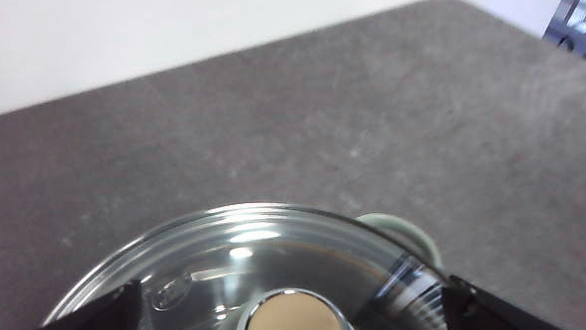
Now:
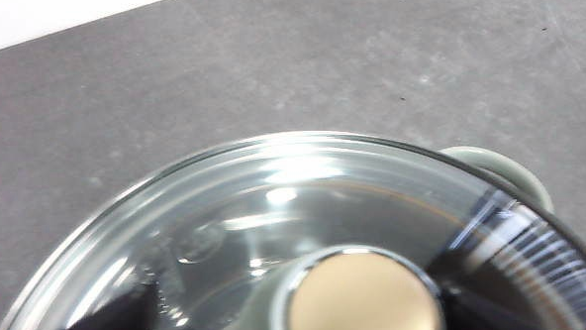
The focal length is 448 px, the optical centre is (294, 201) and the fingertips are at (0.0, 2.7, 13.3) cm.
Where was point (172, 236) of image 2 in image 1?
[151, 287]
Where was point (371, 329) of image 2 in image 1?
out of view
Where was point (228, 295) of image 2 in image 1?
out of view
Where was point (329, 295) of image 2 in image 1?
[274, 321]
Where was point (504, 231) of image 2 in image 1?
[415, 286]
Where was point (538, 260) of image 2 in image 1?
[441, 310]
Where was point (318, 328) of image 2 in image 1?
out of view
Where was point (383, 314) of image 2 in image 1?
out of view
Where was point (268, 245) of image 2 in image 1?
[226, 294]
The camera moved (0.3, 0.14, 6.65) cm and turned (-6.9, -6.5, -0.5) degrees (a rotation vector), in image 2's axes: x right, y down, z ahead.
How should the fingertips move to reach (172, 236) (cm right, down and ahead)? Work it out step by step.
In image 1: (151, 287)
Lens distortion: small
With the camera's turn undone = (151, 287) rotated by (6.9, 6.5, 0.5) degrees = (207, 229)
Shift in x = 207 - 172 = 35 px
Pixels from centre = 207 - 294 = -87 px
Depth = (focal length * move right - pixels from centre * move ahead) / shift = (448 * 0.3 - (-87) * 6.65) / 35 = (134.4 - (-578.55)) / 35 = 712.95 / 35 = 20.4 cm
Right of the camera = (x - centre x) * depth / focal length = (172 - 294) * 20.4 / 448 = -5.6 cm
Down from the camera = (y - centre y) * depth / focal length = (236 - 201) * 20.4 / 448 = 1.6 cm
Offset = (right, down, depth) - fingertips = (-5.6, 1.6, 20.4) - (0.0, 2.7, 13.3) = (-5.6, -1.1, 7.1) cm
Between the fingers? no
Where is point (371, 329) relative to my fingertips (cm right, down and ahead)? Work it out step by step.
In image 1: out of view, so can't triangulate
Estimated depth ≈ 11.3 cm
Right of the camera = (x - centre x) * depth / focal length = (371 - 294) * 11.3 / 448 = 1.9 cm
Down from the camera = (y - centre y) * depth / focal length = (329 - 201) * 11.3 / 448 = 3.2 cm
Offset = (right, down, depth) - fingertips = (1.9, 3.2, 11.3) - (0.0, 2.7, 13.3) = (1.9, 0.5, -2.0) cm
Between the fingers? yes
